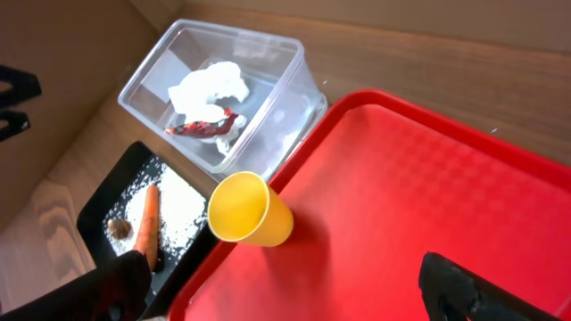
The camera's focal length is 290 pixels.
(1) Which is more close to camera, the surface at (176, 181) or the surface at (381, 235)?
Solution: the surface at (381, 235)
(2) Relative to the surface at (515, 98), how far back does the surface at (70, 85) sit in inches?
Solution: 15.3 inches
(3) The surface at (396, 279): less than 20 inches from camera? (Y/N)
Solution: Y
(4) At what distance from the camera does the surface at (567, 176) appear in inches?
Solution: 9.7 inches
(5) The surface at (480, 263): less than 23 inches from camera? (Y/N)
Solution: Y
(6) If I drew a straight line from the surface at (396, 279) to the surface at (480, 263), how long would it be in inches?
Solution: 2.9 inches
